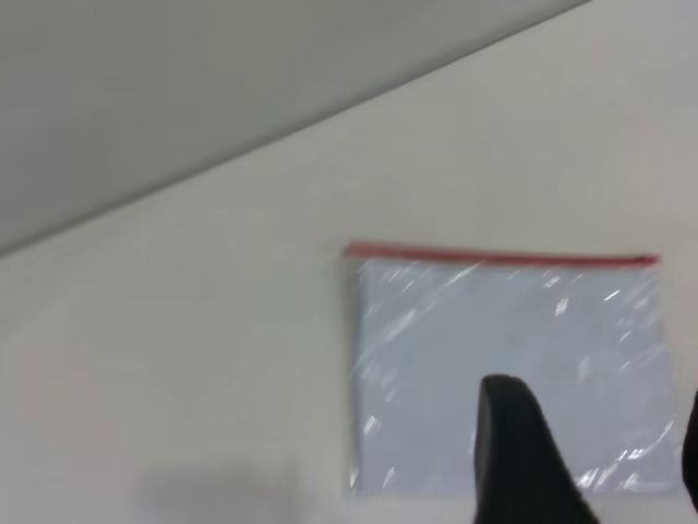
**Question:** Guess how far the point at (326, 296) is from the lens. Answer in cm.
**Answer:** around 64.7 cm

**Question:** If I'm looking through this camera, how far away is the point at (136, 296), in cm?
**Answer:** around 62.2 cm

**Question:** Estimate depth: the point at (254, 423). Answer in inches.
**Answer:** around 23.8 in

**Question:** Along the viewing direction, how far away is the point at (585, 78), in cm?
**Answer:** around 75.1 cm

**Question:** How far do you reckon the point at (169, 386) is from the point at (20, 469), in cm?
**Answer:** around 13.5 cm

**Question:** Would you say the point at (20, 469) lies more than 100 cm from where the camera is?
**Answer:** no

